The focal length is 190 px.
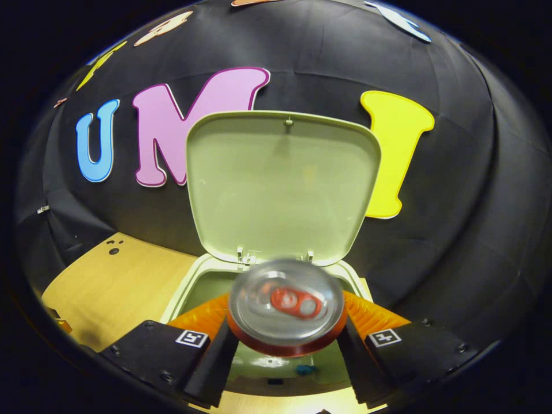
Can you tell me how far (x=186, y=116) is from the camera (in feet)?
0.995

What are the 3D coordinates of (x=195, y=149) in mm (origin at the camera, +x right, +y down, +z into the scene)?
(-73, -59, 150)

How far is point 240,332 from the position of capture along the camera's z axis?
0.074 metres

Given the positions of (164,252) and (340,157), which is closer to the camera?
(340,157)

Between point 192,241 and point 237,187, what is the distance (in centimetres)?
44.5

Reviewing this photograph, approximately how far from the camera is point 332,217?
184 mm

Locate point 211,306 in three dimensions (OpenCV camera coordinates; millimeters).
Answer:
(-47, 78, 107)

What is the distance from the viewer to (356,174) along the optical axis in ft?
0.517

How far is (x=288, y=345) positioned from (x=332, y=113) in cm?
34.6

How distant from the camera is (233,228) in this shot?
0.197 meters

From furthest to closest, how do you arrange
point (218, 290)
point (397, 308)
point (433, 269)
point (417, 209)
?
1. point (397, 308)
2. point (433, 269)
3. point (417, 209)
4. point (218, 290)

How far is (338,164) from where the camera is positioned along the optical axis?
6.09 inches

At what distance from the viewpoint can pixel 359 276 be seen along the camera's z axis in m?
0.512

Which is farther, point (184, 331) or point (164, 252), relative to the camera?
point (164, 252)

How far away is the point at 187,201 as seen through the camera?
1.387 feet

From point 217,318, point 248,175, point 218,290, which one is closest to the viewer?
point 217,318

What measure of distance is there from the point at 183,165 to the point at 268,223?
0.950ft

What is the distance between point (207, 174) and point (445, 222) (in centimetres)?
54.6

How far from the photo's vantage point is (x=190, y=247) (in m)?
0.557

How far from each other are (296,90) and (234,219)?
0.267m

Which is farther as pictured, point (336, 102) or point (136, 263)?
point (136, 263)

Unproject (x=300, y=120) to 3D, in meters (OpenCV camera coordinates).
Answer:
(0.019, -0.080, 0.136)

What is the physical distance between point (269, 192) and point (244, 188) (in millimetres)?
24
